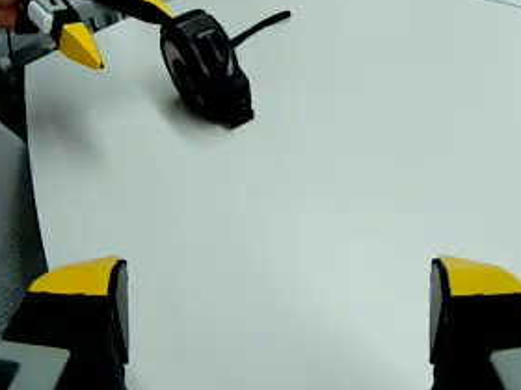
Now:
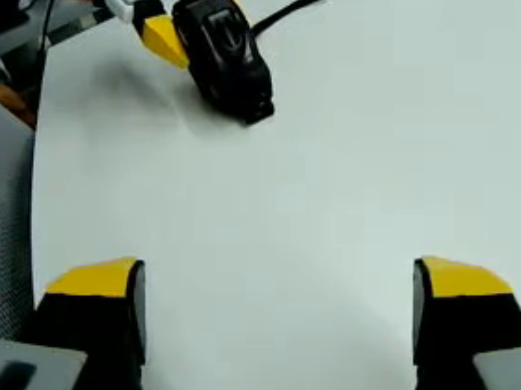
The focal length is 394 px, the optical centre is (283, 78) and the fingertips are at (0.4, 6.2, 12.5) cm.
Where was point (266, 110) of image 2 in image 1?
[247, 115]
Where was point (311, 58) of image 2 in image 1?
[284, 71]
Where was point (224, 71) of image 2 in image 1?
[210, 82]
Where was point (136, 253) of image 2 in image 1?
[120, 254]
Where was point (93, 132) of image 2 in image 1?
[86, 142]
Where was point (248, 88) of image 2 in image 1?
[230, 96]
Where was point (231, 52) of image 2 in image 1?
[217, 65]
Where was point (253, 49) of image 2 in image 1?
[235, 62]
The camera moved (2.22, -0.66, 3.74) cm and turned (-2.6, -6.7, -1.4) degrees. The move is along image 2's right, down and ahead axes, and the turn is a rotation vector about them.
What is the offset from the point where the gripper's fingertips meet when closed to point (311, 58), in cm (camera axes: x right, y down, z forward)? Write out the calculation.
In image 1: (284, 71)
Lens distortion: small
With the camera's turn undone = (284, 71) rotated by (2.6, 6.7, 1.4) degrees = (331, 54)
Parallax in x = 331 - 311 = 20 px
Pixels from centre = 331 - 283 = 48 px
Depth = (focal length * move right - pixels from centre * move ahead) / parallax = (394 * 2.22 - 48 * 3.74) / 20 = (874.68 - 179.52) / 20 = 695.16 / 20 = 34.8 cm
Right of the camera = (x - centre x) * depth / focal length = (311 - 283) * 34.8 / 394 = 2.5 cm
Down from the camera = (y - centre y) * depth / focal length = (58 - 78) * 34.8 / 394 = -1.8 cm
Offset = (right, down, depth) - fingertips = (2.5, -1.8, 34.8) - (0.4, 6.2, 12.5) = (2.1, -8.0, 22.3) cm
Would closing now pinch that exact spot? no
